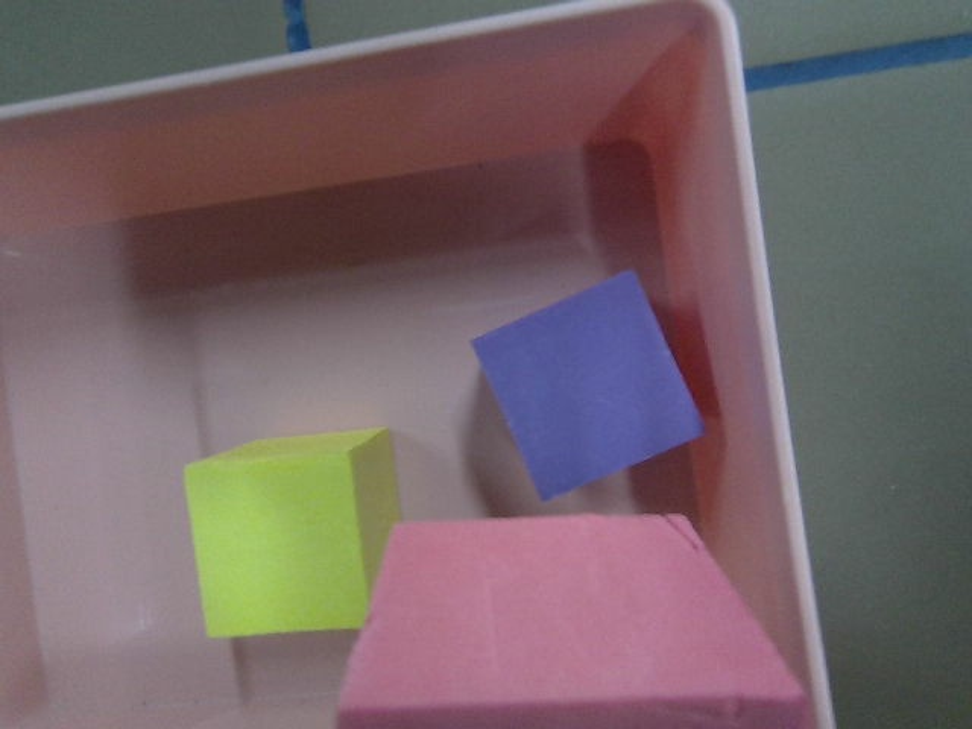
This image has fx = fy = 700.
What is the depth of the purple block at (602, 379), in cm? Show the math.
True size ≈ 6.0 cm
Edges: (507, 423), (669, 350)
Apparent size = √((669 − 507)² + (423 − 350)²) = 178 px
Distance = focal length × true size ÷ apparent size = 700 × 6.0 ÷ 178 = 23.6 cm
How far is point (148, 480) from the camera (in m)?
0.32
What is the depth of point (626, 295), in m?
0.24
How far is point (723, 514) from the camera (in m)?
0.26
